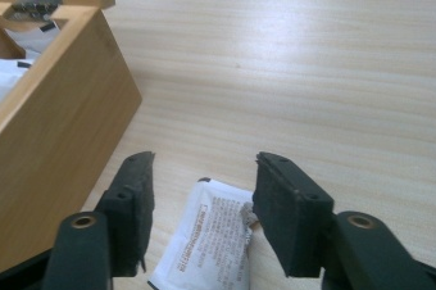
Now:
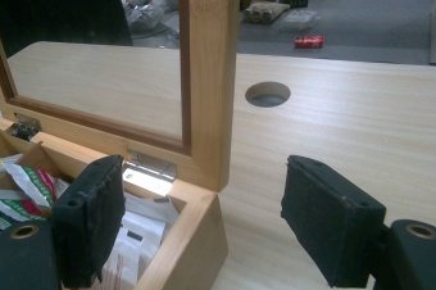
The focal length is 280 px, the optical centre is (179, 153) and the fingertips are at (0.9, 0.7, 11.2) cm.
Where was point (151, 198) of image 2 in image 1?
[38, 27]
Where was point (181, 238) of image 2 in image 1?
[60, 45]
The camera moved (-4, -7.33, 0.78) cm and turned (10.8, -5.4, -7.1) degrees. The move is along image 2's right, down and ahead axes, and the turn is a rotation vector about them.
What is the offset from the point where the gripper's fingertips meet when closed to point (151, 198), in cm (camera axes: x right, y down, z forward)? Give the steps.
Same point in image 1: (38, 27)
Lens distortion: small
With the camera's turn undone = (38, 27) rotated by (-10.8, 5.4, 7.1) degrees = (89, 77)
Parallax in y = 77 - 198 = -121 px
Pixels from centre = 77 - 153 = -76 px
Depth = (focal length * move down - pixels from centre * move ahead) / parallax = (280 * (-7.33) - (-76) * 0.78) / (-121) = (-2052.4 - (-59.28)) / (-121) = -1993.12 / (-121) = 16.5 cm
Right of the camera = (x - centre x) * depth / focal length = (151 - 179) * 16.5 / 280 = -1.6 cm
Down from the camera = (y - centre y) * depth / focal length = (198 - 153) * 16.5 / 280 = 2.7 cm
From the fingertips = (right, down, depth) - fingertips = (-1.6, 2.7, 16.5) - (0.9, 0.7, 11.2) = (-2.5, 2.0, 5.3) cm
Between the fingers? no
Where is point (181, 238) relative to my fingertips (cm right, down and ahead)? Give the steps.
Same point in image 1: (60, 45)
Lens distortion: small
With the camera's turn undone = (60, 45) rotated by (-10.8, 5.4, 7.1) degrees = (105, 94)
Parallax in y = 94 - 238 = -144 px
Pixels from centre = 94 - 153 = -59 px
Depth = (focal length * move down - pixels from centre * move ahead) / parallax = (280 * (-7.33) - (-59) * 0.78) / (-144) = (-2052.4 - (-46.02)) / (-144) = -2006.38 / (-144) = 13.9 cm
Right of the camera = (x - centre x) * depth / focal length = (181 - 179) * 13.9 / 280 = 0.1 cm
Down from the camera = (y - centre y) * depth / focal length = (238 - 153) * 13.9 / 280 = 4.2 cm
From the fingertips = (right, down, depth) - fingertips = (0.1, 4.2, 13.9) - (0.9, 0.7, 11.2) = (-0.8, 3.5, 2.7) cm
Between the fingers? no
